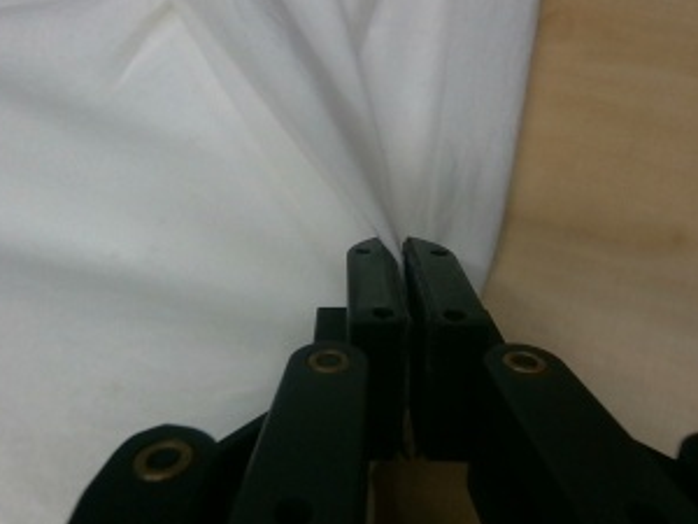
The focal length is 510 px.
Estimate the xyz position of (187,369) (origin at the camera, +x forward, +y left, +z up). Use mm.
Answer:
(124, 40, -26)

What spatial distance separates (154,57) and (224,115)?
4.0 cm

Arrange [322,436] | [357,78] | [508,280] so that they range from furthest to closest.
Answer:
1. [357,78]
2. [508,280]
3. [322,436]

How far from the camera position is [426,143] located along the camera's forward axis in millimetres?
148

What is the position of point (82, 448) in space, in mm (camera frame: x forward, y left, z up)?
(118, 63, -44)

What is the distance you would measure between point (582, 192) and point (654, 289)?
0.097 feet

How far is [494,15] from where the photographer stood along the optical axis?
0.152 m

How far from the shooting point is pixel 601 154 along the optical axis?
130 mm

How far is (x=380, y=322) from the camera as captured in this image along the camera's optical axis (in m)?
0.080

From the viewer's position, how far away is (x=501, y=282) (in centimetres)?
11.3

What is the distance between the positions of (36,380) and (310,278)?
0.079 meters

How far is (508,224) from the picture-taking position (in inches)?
4.80

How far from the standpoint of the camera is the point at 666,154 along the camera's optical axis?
12.6cm

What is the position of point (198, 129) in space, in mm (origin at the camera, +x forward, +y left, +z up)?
(168, 50, 44)

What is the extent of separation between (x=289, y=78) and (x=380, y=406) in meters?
0.123

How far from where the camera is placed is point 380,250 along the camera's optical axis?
0.110 m

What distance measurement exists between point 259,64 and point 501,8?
7.9 centimetres

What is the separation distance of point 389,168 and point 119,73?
0.109 meters

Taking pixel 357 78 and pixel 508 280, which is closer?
pixel 508 280

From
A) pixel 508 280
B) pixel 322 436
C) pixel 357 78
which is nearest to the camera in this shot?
pixel 322 436

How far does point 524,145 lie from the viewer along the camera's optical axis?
0.131 metres

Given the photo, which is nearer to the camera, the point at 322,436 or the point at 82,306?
the point at 322,436

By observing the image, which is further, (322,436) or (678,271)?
(678,271)
